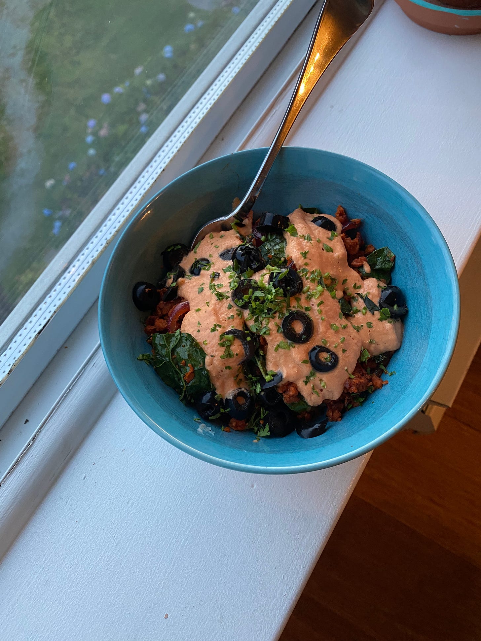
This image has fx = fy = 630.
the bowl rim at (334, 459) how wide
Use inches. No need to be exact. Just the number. 6
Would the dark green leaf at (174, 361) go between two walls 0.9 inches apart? no
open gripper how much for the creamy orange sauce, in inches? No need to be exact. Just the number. 4
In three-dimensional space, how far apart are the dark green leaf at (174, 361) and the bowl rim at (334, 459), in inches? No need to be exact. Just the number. 4
